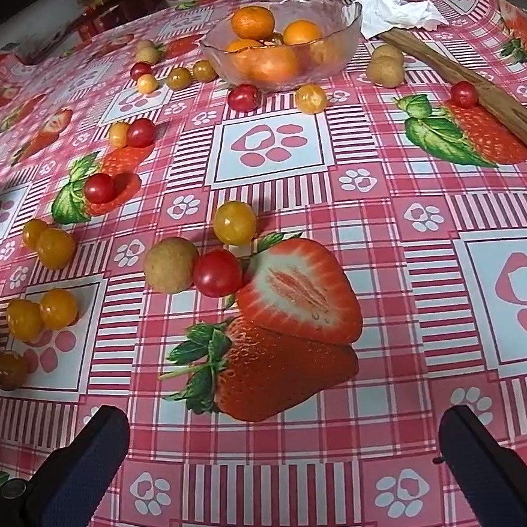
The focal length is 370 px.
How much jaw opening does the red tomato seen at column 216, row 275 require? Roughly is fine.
Around 2 cm.
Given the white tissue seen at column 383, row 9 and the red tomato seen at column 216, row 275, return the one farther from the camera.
The white tissue.
